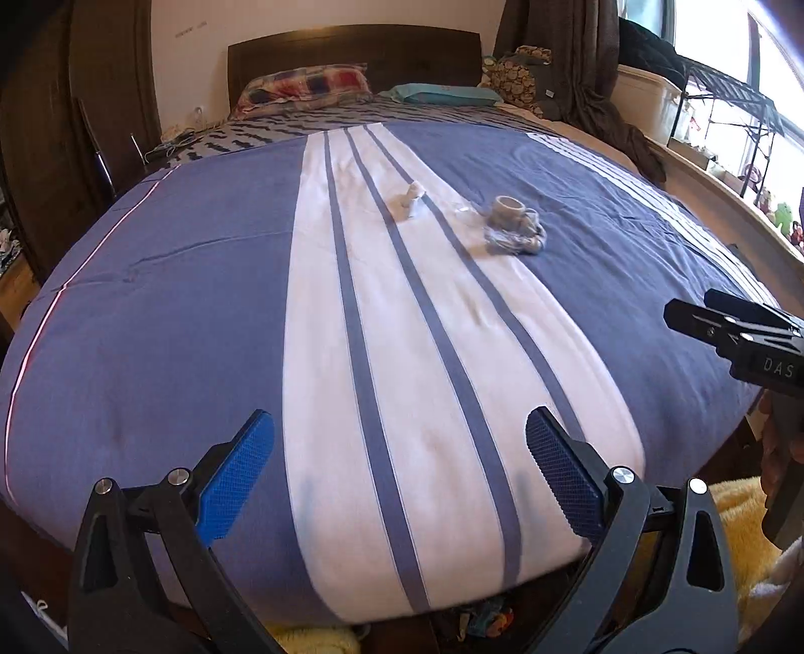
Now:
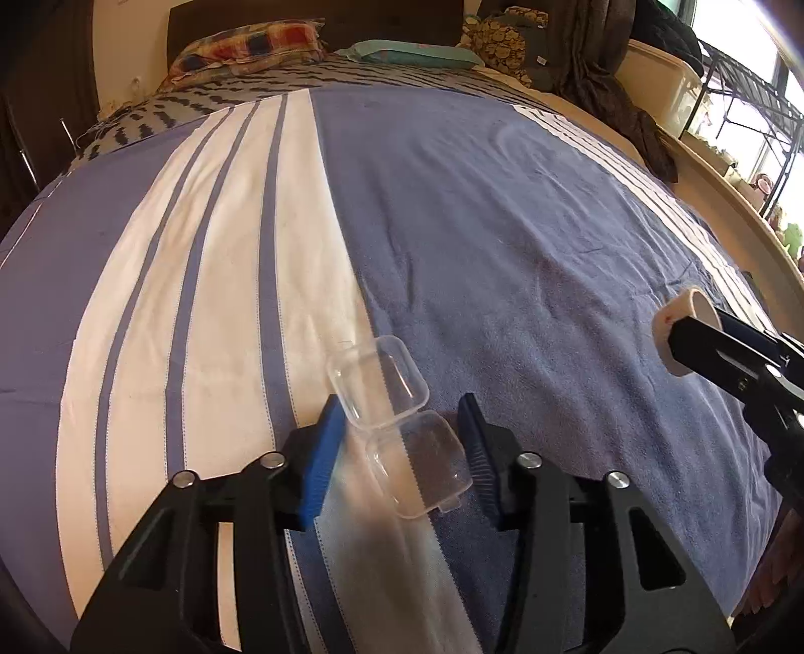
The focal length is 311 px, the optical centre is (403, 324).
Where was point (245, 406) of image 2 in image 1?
[426, 220]
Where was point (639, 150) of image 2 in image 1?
[632, 159]
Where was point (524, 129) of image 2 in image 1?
[533, 148]
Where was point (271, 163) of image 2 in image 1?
[390, 159]
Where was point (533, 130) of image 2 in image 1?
[540, 149]
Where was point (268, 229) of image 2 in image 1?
[409, 181]
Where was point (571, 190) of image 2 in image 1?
[560, 177]
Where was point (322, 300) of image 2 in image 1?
[448, 198]
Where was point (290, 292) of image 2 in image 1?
[432, 196]
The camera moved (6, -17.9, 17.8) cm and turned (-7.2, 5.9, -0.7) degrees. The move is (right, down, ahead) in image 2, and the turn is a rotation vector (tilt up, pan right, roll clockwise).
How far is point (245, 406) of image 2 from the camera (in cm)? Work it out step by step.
Same point in image 1: (426, 220)
Lens distortion: too large to triangulate
Estimated depth ~ 11.4 cm
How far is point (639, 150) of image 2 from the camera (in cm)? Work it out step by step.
Same point in image 1: (632, 159)
Lens distortion: too large to triangulate
Estimated depth ~ 65.4 cm
